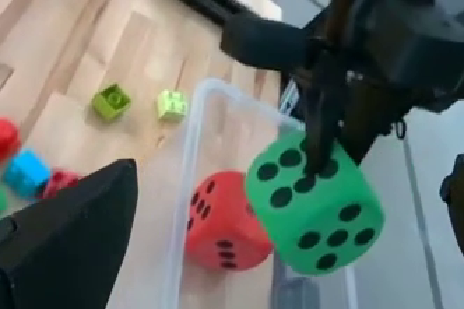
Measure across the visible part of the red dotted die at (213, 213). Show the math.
Actual span ≈ 10.0 cm
Endpoints: (201, 182), (236, 270)
Apparent span = √((236 - 201)² + (270 - 182)²) = 95 px
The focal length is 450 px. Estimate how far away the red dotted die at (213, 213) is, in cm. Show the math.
Distance = focal length × actual span / apparent span = 450 × 10.0 / 95 = 47.4 cm
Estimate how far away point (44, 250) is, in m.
0.067
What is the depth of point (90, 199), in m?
0.082
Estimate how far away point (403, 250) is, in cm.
210.5
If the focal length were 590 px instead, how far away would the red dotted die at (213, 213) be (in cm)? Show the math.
Distance = focal length × actual span / apparent span = 590 × 10.0 / 95 = 62.1 cm
